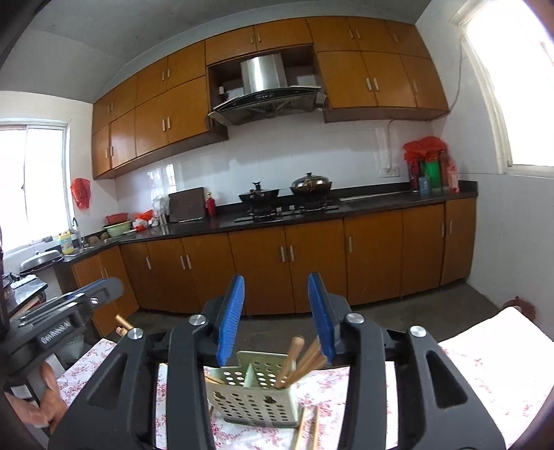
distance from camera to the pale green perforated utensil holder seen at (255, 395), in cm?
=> about 20 centimeters
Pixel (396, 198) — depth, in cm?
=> about 140 centimeters
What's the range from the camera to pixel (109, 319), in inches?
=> about 50 inches
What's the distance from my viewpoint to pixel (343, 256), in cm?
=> about 134 centimeters
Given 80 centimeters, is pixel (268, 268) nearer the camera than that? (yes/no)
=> no
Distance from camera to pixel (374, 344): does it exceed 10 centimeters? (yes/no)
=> no
